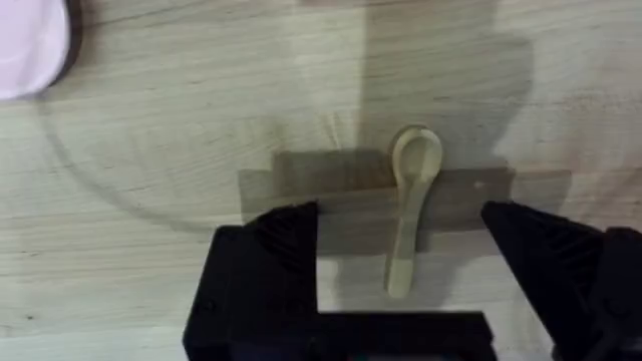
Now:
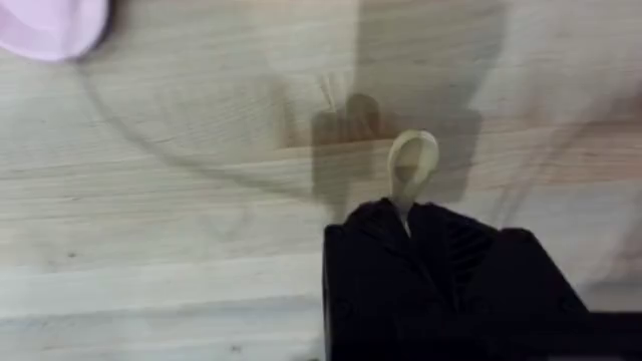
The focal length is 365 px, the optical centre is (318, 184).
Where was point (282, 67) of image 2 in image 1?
[278, 105]
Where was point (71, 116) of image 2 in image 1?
[29, 161]
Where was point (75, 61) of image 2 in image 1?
[33, 98]
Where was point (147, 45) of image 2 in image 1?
[118, 79]
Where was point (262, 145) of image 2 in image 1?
[254, 194]
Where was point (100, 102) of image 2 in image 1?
[63, 145]
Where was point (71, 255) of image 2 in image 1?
[30, 317]
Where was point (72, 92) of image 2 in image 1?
[30, 134]
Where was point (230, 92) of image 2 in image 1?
[216, 134]
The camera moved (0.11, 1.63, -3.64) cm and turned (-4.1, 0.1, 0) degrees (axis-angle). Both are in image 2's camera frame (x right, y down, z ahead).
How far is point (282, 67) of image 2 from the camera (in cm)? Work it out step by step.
Match in image 1: (278, 105)
Lens distortion: small
With the camera's turn undone = (278, 105) rotated by (4.1, -0.1, 0) degrees = (277, 77)
Parallax in y = 77 − 67 = 10 px
Pixels from centre = 77 − 184 = -107 px
Depth = (focal length × move down − pixels from centre × move ahead) ÷ parallax = (365 × 1.63 − (-107) × (-3.64)) ÷ 10 = (594.95 − 389.48) ÷ 10 = 205.47 ÷ 10 = 20.5 cm
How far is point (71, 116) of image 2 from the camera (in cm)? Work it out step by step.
Match in image 1: (29, 161)
Lens distortion: small
With the camera's turn undone = (29, 161) rotated by (4.1, -0.1, 0) degrees = (26, 135)
Parallax in x = 26 − 71 = -45 px
Pixels from centre = 26 − 318 = -292 px
Depth = (focal length × move right − pixels from centre × move ahead) ÷ parallax = (365 × 0.11 − (-292) × (-3.64)) ÷ (-45) = (40.15 − 1062.88) ÷ (-45) = -1022.73 ÷ (-45) = 22.7 cm
